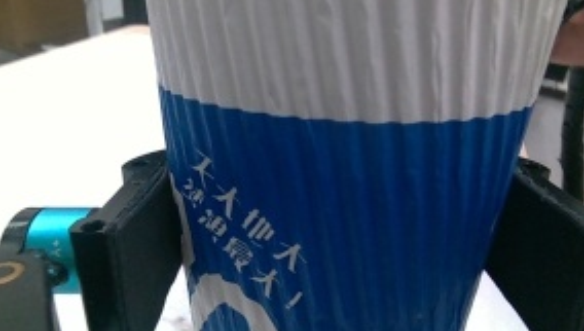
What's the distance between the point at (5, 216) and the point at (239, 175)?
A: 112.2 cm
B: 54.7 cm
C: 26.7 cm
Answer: C
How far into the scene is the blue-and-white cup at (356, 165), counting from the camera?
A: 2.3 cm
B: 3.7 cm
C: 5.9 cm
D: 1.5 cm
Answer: C
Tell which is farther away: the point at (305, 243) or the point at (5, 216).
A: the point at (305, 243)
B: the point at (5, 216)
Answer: B
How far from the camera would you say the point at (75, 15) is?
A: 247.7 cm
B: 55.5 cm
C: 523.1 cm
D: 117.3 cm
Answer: A
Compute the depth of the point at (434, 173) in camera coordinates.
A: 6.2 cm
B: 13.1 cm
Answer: A
